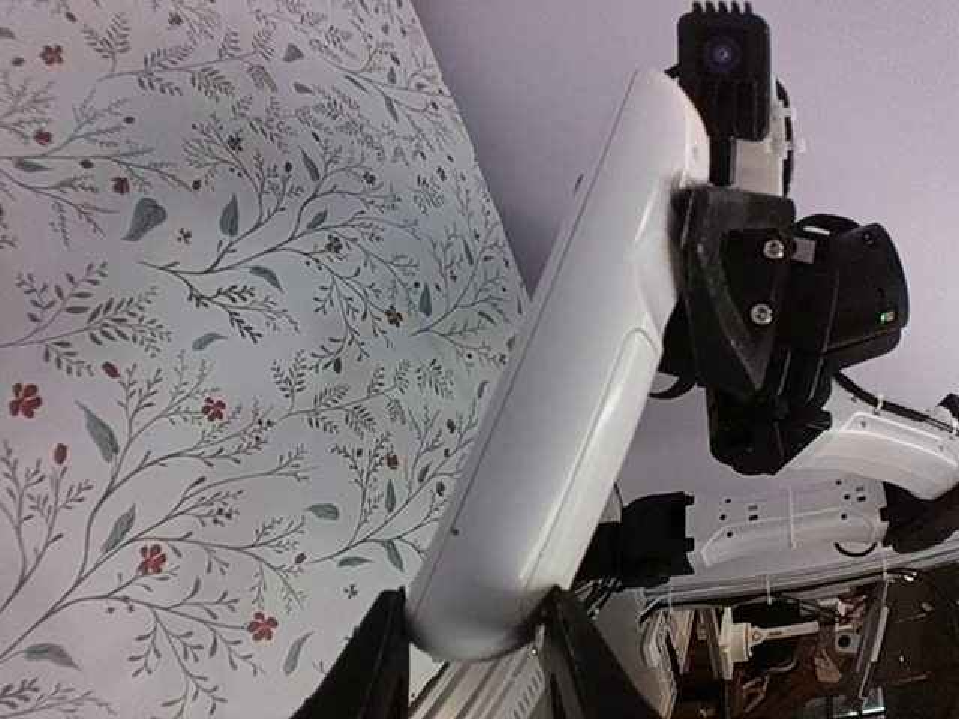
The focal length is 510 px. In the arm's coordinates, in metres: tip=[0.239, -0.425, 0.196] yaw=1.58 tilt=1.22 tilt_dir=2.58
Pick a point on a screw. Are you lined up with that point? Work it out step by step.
Screw: at (760, 313)
Spot straight below the gripper: (136, 570)
Gap right in the image ≈ 0.059 m
Gap up in the image ≈ 0.078 m
Image right, in the arm's axes = (cos(yaw), sin(yaw)) = (cos(1.58), sin(1.58)) = (-0.009, 1.000)
Image up, in the arm's axes = (-sin(yaw), cos(yaw)) = (-1.000, -0.009)
Move = gap right * image right + gap up * image up = 0.059 * (-0.009, 1.000) + 0.078 * (-1.000, -0.009) = (-0.079, 0.058) m
Target = tip + move = (0.239, -0.425) + (-0.079, 0.058) = (0.160, -0.367) m
Length of the move = sqrt((-0.079)^2 + 0.058^2) = 0.098 m
Lined up (within 0.02 m)? 0.098 >= 0.02, so no
